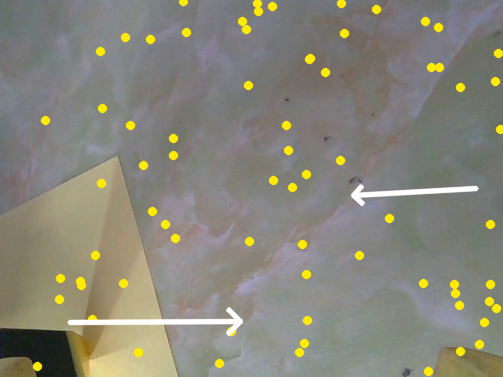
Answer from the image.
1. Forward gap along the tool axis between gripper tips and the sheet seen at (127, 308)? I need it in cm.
The along-axis distance from the fingertips to the sheet seen at (127, 308) works out to 9.7 centimeters.
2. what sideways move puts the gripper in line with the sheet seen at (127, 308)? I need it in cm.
To line the gripper up with the sheet seen at (127, 308), it needs to move 5.3 centimeters to the left.
